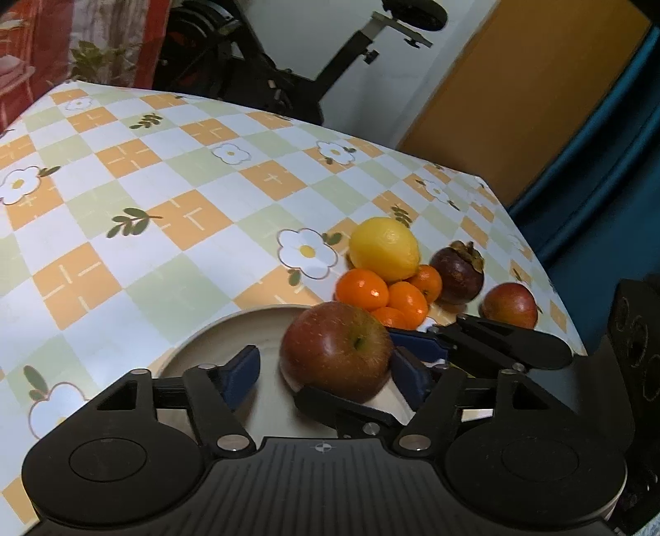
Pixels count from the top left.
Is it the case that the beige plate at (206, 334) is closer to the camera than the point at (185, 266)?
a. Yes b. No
a.
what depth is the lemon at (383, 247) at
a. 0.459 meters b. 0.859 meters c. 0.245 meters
c.
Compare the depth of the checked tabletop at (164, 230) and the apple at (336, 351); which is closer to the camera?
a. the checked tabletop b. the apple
b.
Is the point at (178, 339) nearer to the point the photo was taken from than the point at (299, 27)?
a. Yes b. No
a.
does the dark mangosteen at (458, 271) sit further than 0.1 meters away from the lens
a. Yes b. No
a.
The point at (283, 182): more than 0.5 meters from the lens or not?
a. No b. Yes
a.
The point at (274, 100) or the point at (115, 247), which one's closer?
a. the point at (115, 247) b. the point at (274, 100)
a.
